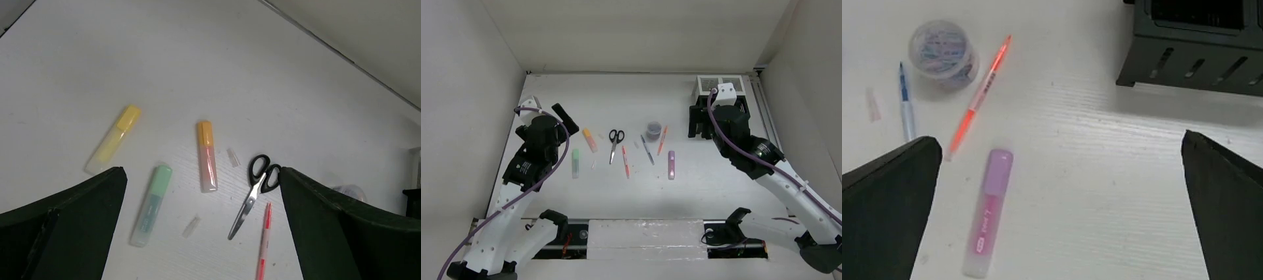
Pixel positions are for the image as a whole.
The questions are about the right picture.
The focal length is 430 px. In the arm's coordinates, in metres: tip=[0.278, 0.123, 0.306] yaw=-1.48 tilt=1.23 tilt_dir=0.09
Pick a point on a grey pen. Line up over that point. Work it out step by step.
Grey pen: pixel (907, 102)
Where the gripper would land: (1064, 209)
Offset right in the image ≈ -0.163 m
Offset up in the image ≈ 0.106 m
Image right, in the arm's axes = (cos(yaw), sin(yaw)) = (cos(-1.48), sin(-1.48)) = (0.091, -0.996)
Image up, in the arm's axes = (-sin(yaw), cos(yaw)) = (0.996, 0.091)
Move = offset right × image right + offset up × image up = -0.163 × (0.091, -0.996) + 0.106 × (0.996, 0.091) = (0.091, 0.172) m
New position = tip + move = (0.278, 0.123) + (0.091, 0.172) = (0.369, 0.295) m
Distance to move = √(0.091² + 0.172²) = 0.195 m
Lined up before moving (within 0.02 m)? 0.195 ≥ 0.02, so no
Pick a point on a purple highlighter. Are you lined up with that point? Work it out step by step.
Purple highlighter: pixel (988, 213)
Where the gripper would land: (1064, 209)
Offset right in the image ≈ -0.072 m
Offset up in the image ≈ -0.004 m
Image right, in the arm's axes = (cos(yaw), sin(yaw)) = (cos(-1.48), sin(-1.48)) = (0.091, -0.996)
Image up, in the arm's axes = (-sin(yaw), cos(yaw)) = (0.996, 0.091)
Move = offset right × image right + offset up × image up = -0.072 × (0.091, -0.996) + (-0.004) × (0.996, 0.091) = (-0.011, 0.071) m
New position = tip + move = (0.278, 0.123) + (-0.011, 0.071) = (0.267, 0.194) m
Distance to move = √((-0.011)² + 0.071²) = 0.072 m
Lined up (within 0.02 m)? 0.072 ≥ 0.02, so no
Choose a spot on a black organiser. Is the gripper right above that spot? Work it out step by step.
Black organiser: pixel (1244, 11)
Where the gripper would land: (1064, 209)
Offset right in the image ≈ 0.145 m
Offset up in the image ≈ 0.142 m
Image right, in the arm's axes = (cos(yaw), sin(yaw)) = (cos(-1.48), sin(-1.48)) = (0.091, -0.996)
Image up, in the arm's axes = (-sin(yaw), cos(yaw)) = (0.996, 0.091)
Move = offset right × image right + offset up × image up = 0.145 × (0.091, -0.996) + 0.142 × (0.996, 0.091) = (0.155, -0.131) m
New position = tip + move = (0.278, 0.123) + (0.155, -0.131) = (0.433, -0.008) m
Distance to move = √(0.155² + (-0.131)²) = 0.203 m
Lined up (within 0.02 m)? 0.203 ≥ 0.02, so no
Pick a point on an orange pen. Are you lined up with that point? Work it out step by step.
Orange pen: pixel (978, 95)
Where the gripper would land: (1064, 209)
Offset right in the image ≈ -0.089 m
Offset up in the image ≈ 0.114 m
Image right, in the arm's axes = (cos(yaw), sin(yaw)) = (cos(-1.48), sin(-1.48)) = (0.091, -0.996)
Image up, in the arm's axes = (-sin(yaw), cos(yaw)) = (0.996, 0.091)
Move = offset right × image right + offset up × image up = -0.089 × (0.091, -0.996) + 0.114 × (0.996, 0.091) = (0.105, 0.099) m
New position = tip + move = (0.278, 0.123) + (0.105, 0.099) = (0.383, 0.222) m
Distance to move = √(0.105² + 0.099²) = 0.144 m
Lined up (within 0.02 m)? 0.144 ≥ 0.02, so no
